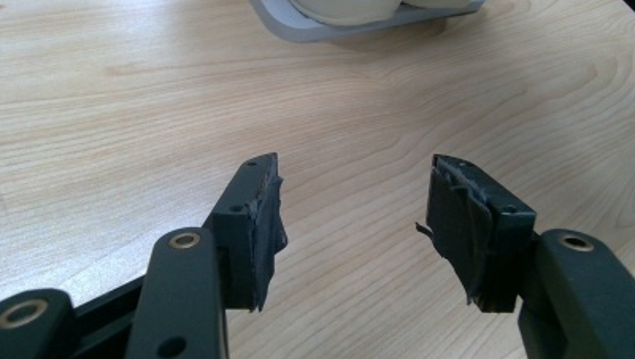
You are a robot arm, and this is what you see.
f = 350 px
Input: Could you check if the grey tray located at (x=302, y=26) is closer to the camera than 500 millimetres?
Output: Yep
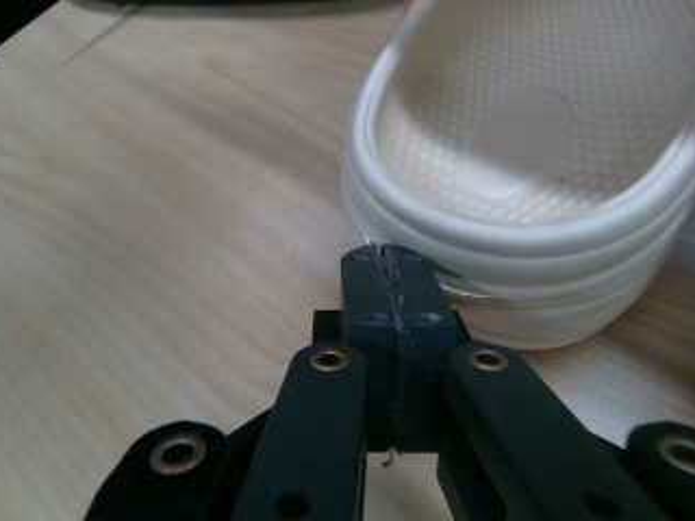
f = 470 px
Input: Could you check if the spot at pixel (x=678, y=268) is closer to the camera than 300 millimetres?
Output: Yep
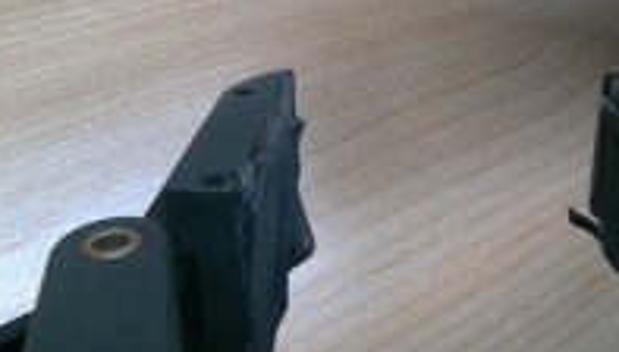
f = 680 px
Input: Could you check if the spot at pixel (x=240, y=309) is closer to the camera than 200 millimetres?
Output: Yep
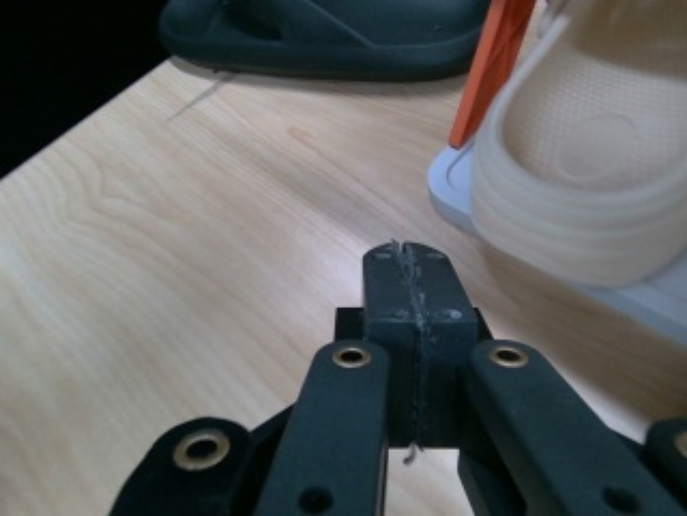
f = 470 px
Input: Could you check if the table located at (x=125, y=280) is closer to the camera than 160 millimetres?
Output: Nope
